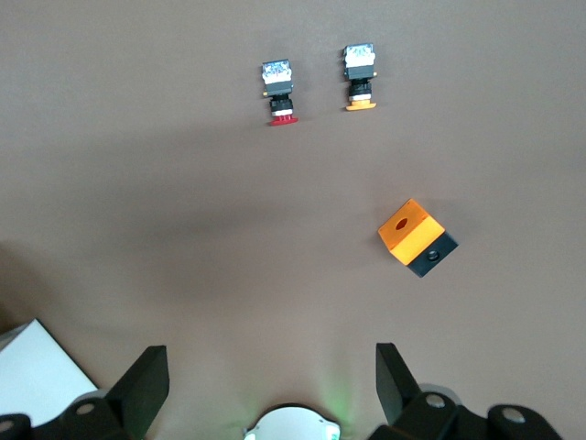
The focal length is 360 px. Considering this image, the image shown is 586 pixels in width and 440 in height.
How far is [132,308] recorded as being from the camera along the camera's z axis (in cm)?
59.3

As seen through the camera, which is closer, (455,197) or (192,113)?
(192,113)

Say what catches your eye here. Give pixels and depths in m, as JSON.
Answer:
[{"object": "orange-and-black cube", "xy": [417, 238], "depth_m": 0.477}]

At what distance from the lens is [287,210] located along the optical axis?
0.535m

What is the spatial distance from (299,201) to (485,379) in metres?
0.505

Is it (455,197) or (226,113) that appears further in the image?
(455,197)

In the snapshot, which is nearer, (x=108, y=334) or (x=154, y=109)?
(x=154, y=109)

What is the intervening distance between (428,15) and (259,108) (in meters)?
0.245

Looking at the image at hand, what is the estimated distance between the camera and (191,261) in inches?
22.16

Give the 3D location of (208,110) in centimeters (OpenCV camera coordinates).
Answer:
(-11.8, -15.0, 47.9)

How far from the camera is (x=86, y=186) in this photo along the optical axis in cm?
51.4

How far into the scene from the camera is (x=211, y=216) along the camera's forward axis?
53.6cm

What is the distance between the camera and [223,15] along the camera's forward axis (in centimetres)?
43.7

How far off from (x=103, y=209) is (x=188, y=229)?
127mm

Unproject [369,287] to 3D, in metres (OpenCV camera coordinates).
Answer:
(0.123, 0.109, 0.588)

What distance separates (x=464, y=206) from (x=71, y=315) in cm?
66.5

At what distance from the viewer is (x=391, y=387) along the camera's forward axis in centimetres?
12.4

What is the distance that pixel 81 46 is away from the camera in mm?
446
